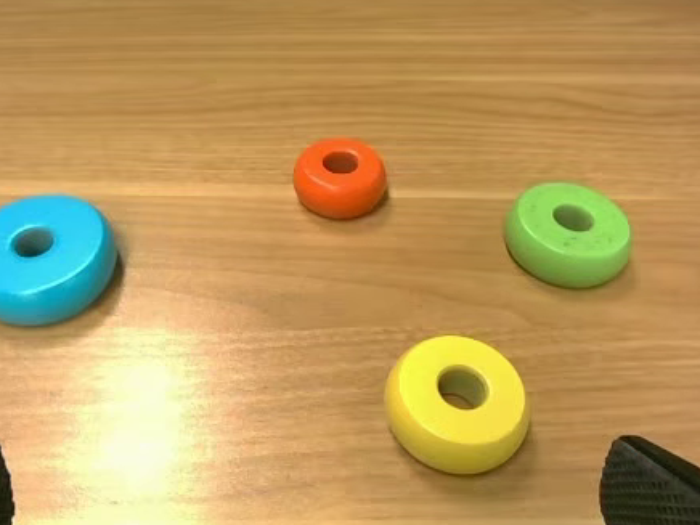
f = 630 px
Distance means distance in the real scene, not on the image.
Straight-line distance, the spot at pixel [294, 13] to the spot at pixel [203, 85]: 10.7 centimeters.
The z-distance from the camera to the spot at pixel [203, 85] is 36.4 centimeters.
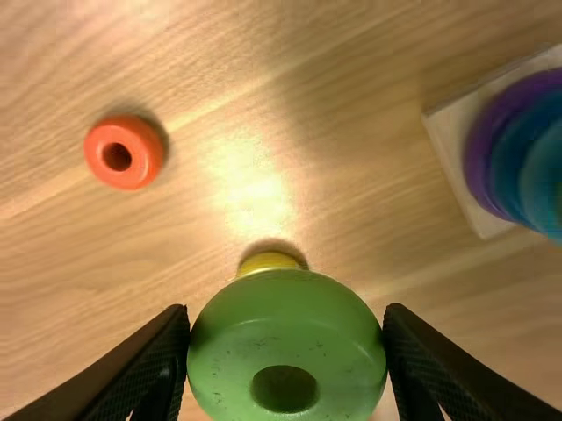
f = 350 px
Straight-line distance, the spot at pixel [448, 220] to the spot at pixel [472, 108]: 7.6 centimeters.
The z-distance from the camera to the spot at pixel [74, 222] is 23.3 centimeters.
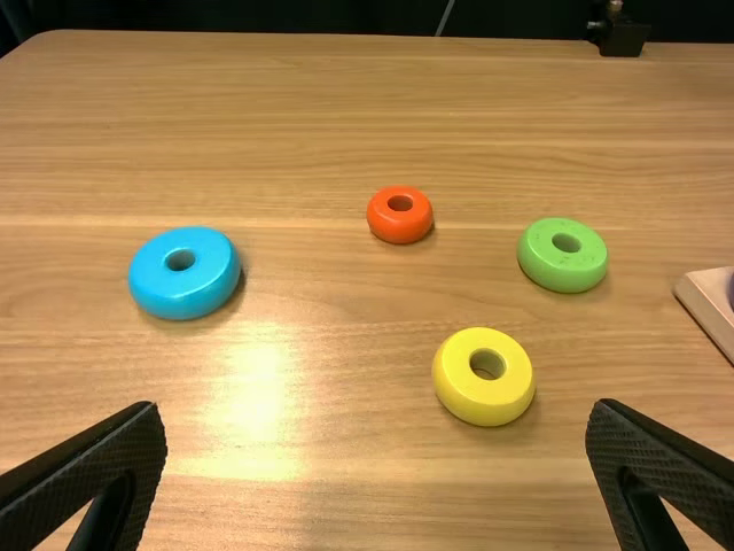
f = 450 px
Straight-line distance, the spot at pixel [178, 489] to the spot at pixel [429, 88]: 40.6 centimeters.
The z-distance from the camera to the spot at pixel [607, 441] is 7.5 centimeters.
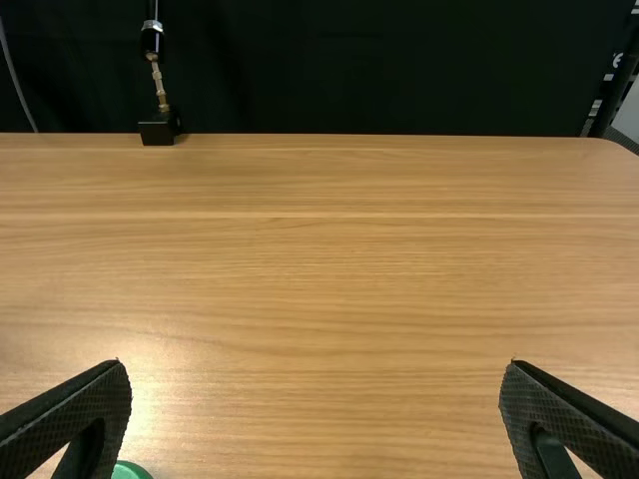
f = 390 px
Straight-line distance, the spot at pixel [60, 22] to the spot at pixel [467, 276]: 80.6 centimeters.
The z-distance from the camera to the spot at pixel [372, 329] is 29.2 centimeters.
